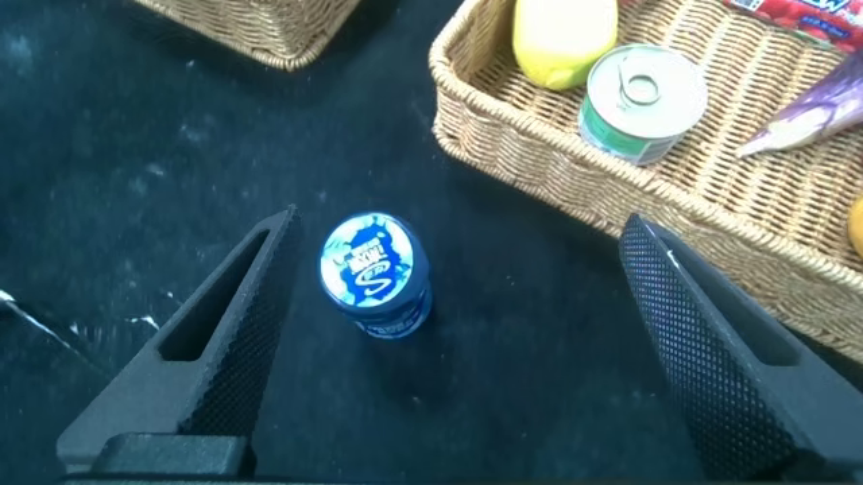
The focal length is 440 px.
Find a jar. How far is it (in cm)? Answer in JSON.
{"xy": [375, 274], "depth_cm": 18.8}
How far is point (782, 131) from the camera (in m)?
0.259
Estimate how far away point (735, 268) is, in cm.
22.9
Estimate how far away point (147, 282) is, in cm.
27.4
